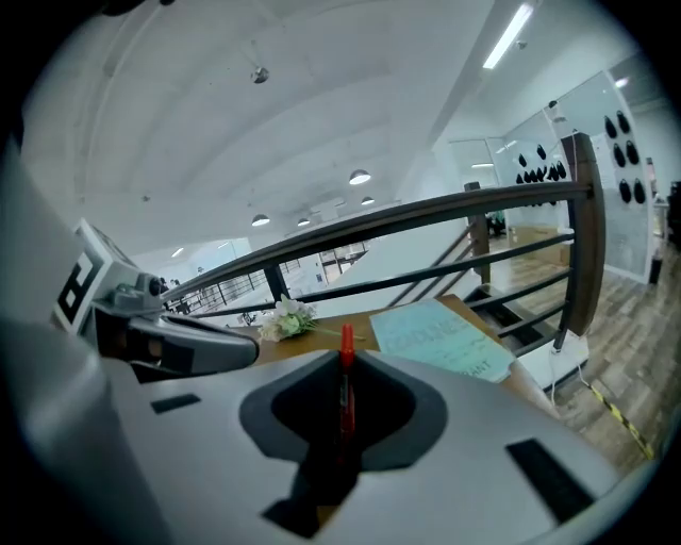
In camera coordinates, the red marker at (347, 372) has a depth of 0.3 feet.
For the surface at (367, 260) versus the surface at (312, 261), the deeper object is the surface at (312, 261).
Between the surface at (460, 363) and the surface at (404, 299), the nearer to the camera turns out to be the surface at (460, 363).
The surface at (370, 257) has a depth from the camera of 6.7 feet.
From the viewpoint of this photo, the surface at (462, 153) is 7.5 feet away.
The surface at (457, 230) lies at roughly 5.8 feet from the camera.
